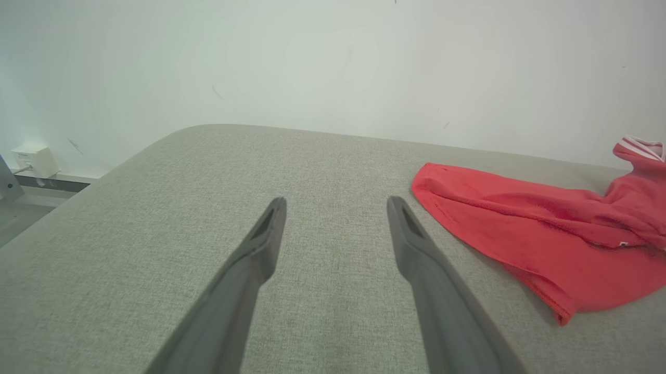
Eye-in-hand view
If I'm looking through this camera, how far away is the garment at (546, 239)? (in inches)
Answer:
9 inches.
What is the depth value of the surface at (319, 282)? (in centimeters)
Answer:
21 centimeters.
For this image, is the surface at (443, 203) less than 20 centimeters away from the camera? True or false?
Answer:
False.
